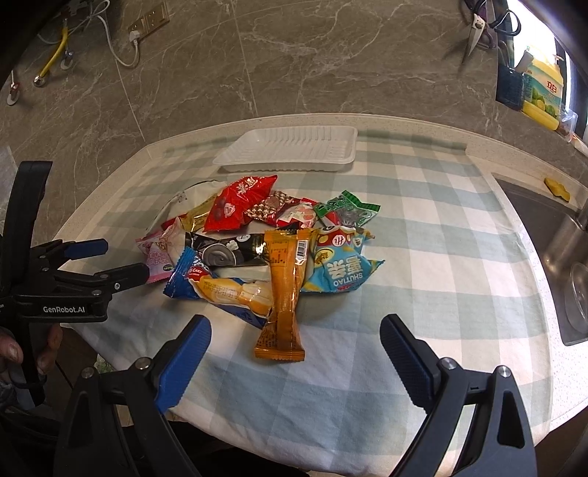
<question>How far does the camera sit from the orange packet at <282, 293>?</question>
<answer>0.185 meters</answer>
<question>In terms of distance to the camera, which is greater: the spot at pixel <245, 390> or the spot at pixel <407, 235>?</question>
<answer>The spot at pixel <407, 235></answer>
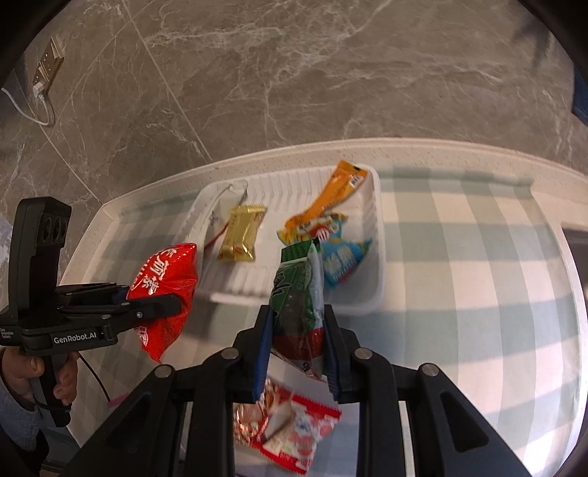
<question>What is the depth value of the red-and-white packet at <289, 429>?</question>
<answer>0.144 meters</answer>
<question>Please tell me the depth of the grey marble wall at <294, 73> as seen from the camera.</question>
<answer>0.198 meters</answer>
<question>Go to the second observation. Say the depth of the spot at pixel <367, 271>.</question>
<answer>0.212 meters</answer>
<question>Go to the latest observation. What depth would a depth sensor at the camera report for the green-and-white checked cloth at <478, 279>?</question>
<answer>0.177 meters</answer>
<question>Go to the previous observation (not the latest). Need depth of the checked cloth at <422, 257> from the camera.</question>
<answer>0.230 meters</answer>
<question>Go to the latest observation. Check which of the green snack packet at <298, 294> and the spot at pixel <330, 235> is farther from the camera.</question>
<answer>The spot at pixel <330, 235></answer>
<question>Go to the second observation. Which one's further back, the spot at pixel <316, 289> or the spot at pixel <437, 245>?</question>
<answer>The spot at pixel <437, 245></answer>
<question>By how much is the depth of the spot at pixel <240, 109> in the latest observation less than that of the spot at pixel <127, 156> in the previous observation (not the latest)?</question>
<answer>0.314 meters</answer>
